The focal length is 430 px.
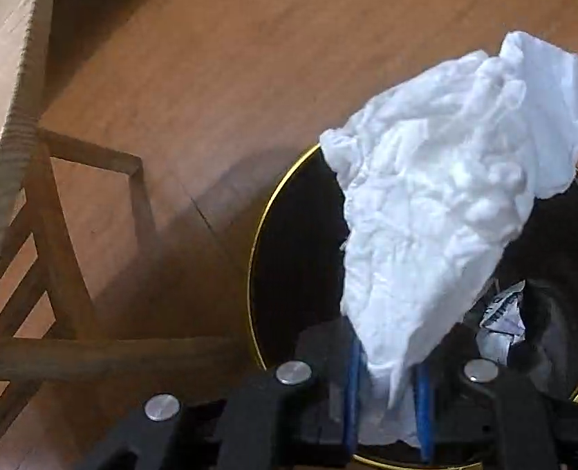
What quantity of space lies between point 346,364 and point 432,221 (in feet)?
0.109

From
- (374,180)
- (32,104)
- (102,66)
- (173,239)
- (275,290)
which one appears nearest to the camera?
(374,180)

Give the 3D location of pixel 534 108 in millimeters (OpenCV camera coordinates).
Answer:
(54, -28, 81)

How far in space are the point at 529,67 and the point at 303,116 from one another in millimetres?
549

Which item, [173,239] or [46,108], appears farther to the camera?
[46,108]

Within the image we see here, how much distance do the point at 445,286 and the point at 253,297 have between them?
21.9cm

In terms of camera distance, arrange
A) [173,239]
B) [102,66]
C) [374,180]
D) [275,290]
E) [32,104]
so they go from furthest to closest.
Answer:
[102,66]
[173,239]
[275,290]
[32,104]
[374,180]

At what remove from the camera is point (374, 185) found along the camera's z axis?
9.0cm

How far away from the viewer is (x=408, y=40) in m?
0.582

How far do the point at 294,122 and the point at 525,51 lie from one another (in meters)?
0.550

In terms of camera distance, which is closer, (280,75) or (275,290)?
(275,290)

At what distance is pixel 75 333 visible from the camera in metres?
0.388

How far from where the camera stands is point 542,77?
8.3cm

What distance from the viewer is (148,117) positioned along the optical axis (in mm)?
756

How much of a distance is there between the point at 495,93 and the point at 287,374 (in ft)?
0.240

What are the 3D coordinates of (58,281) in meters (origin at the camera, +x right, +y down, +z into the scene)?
(-0.256, 0.056, 0.416)

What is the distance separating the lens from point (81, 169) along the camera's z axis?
802 mm

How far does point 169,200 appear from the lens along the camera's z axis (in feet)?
2.217

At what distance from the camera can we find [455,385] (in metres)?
0.076

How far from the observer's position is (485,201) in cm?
7.4

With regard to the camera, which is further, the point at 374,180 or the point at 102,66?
the point at 102,66

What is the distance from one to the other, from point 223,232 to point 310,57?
309 millimetres

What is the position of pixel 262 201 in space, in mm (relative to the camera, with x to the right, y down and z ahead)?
(-38, -46, 604)
